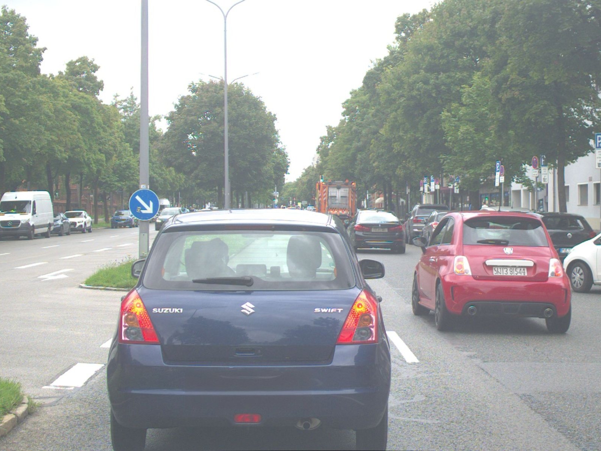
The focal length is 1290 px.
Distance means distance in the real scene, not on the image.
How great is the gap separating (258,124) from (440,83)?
63.9 ft

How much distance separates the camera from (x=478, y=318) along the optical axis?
14608mm

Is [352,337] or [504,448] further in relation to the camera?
[504,448]

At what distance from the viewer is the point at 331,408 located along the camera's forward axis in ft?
23.3

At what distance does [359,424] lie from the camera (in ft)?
23.4

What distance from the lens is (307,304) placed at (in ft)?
23.7

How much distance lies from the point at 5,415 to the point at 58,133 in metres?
69.0

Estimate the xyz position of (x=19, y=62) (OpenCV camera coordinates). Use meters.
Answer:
(-14.94, -8.62, 68.57)

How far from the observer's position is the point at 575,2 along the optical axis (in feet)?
100

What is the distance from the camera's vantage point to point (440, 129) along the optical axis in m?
61.9

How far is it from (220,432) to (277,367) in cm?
47

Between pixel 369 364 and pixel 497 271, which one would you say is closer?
pixel 369 364

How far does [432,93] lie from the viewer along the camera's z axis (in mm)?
57057

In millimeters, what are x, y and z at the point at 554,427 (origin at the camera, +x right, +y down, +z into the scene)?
(1789, 1416, 9049)

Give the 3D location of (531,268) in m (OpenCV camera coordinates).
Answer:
(2.64, 0.48, 14.68)

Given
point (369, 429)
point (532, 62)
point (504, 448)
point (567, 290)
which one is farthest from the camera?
point (532, 62)

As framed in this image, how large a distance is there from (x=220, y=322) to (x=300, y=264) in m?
0.61

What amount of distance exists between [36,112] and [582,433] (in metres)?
65.2

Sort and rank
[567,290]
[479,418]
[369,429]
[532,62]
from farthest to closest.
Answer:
[532,62] → [567,290] → [479,418] → [369,429]

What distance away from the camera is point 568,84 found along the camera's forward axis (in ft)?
126

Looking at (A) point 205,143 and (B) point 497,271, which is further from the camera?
(A) point 205,143

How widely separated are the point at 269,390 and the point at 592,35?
25.3 meters

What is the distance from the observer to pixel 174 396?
708 centimetres
